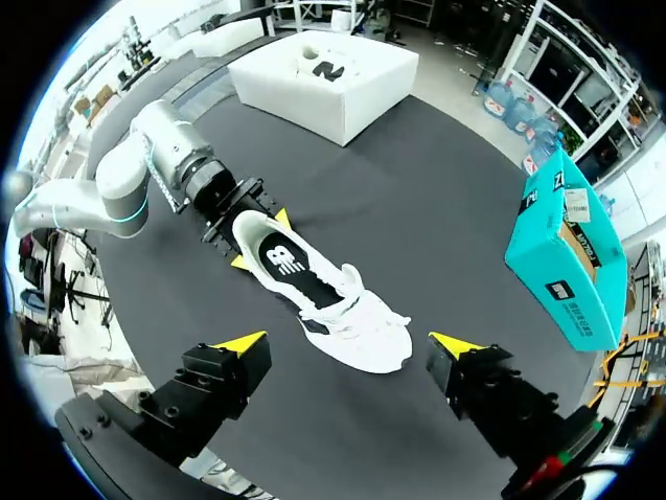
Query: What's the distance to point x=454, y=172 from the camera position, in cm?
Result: 39.5 cm.
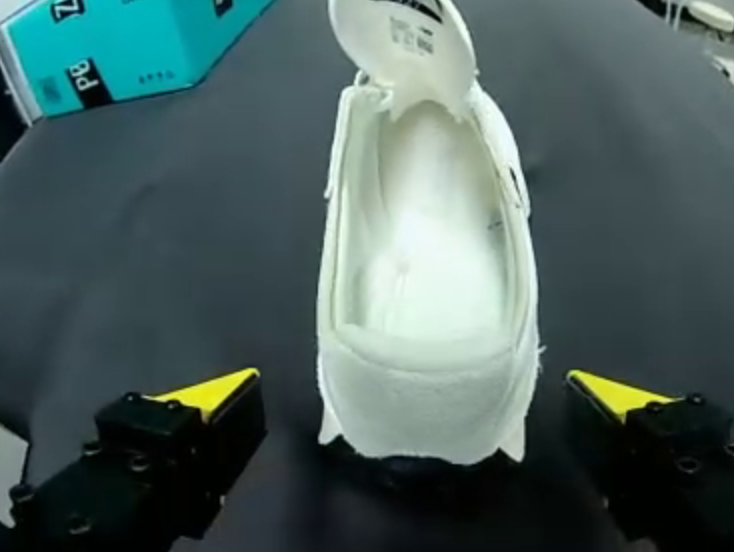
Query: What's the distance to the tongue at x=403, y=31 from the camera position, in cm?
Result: 14.6 cm.
